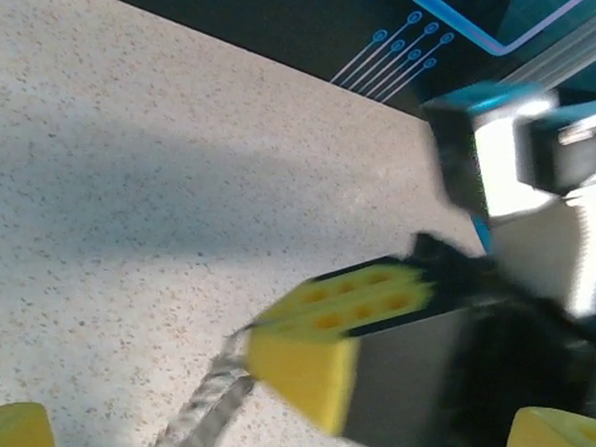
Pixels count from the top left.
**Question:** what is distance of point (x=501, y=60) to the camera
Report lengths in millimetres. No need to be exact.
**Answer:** 736 mm.

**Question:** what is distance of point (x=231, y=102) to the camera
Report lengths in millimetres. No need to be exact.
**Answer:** 504 mm.

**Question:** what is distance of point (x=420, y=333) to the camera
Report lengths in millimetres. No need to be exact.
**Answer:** 156 mm.

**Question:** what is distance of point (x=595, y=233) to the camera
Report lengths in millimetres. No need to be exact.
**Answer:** 160 mm.

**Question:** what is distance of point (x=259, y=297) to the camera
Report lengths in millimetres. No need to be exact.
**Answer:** 407 mm.

